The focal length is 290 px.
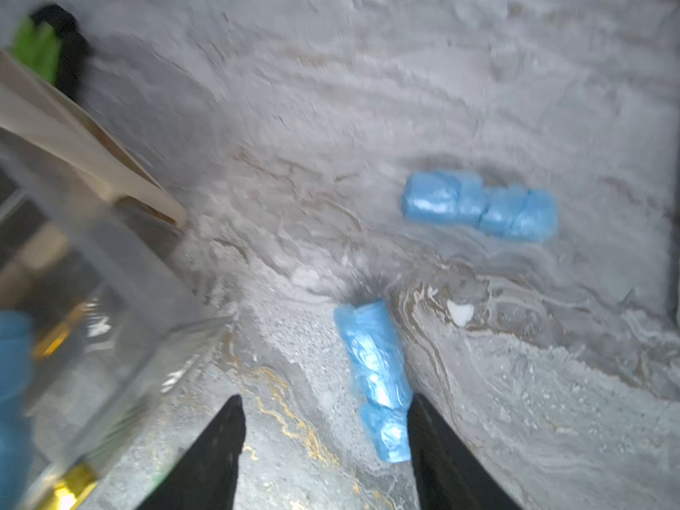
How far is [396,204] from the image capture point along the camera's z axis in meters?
0.255

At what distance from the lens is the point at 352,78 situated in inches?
10.97

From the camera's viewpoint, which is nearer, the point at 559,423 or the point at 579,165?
the point at 559,423

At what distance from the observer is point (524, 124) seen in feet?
0.865

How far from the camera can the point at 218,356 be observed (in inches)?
9.29

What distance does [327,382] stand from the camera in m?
0.230

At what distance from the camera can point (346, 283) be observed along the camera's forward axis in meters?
0.244

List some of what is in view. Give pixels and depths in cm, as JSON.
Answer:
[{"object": "blue roll", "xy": [378, 379], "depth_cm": 19.9}]

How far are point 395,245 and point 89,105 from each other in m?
0.339

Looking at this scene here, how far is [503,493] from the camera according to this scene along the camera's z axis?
61 millimetres

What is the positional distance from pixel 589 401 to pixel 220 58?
43.2 centimetres

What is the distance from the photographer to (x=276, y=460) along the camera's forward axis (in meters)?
0.221

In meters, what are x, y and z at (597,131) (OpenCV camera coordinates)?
(0.227, -0.101, 0.260)

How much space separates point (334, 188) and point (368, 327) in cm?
12.1

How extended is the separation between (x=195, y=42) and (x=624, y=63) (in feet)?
1.372

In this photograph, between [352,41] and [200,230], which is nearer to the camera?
[200,230]

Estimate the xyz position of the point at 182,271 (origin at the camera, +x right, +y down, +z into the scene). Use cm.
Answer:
(-14.2, 1.3, 25.0)

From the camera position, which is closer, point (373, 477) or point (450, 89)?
point (373, 477)
